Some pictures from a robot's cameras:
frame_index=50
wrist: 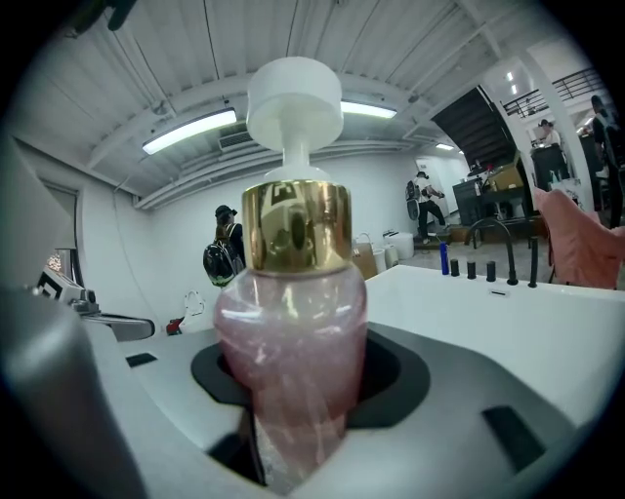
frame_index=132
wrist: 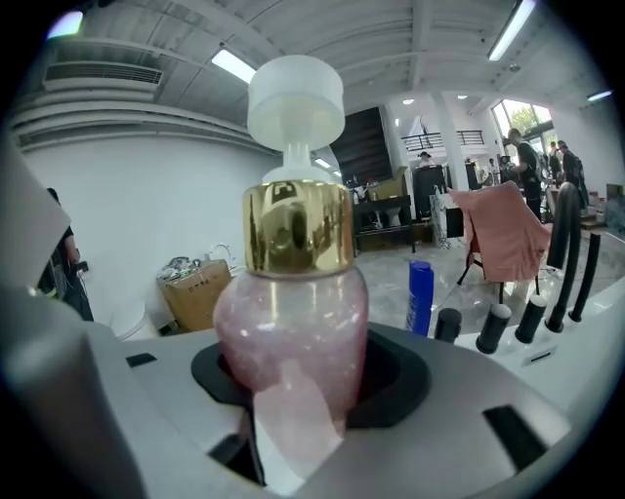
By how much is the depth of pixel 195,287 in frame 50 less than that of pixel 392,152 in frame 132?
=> 0.78 metres
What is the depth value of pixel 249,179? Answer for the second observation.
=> 2.74 metres
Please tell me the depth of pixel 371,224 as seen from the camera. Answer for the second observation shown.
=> 2.66 metres
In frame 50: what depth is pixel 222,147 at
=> 1.77 metres
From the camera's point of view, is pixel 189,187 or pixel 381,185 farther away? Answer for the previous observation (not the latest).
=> pixel 381,185
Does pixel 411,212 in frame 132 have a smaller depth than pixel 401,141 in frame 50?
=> yes
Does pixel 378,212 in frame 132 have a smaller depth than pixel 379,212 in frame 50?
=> yes
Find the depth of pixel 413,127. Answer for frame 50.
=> 2.36 metres
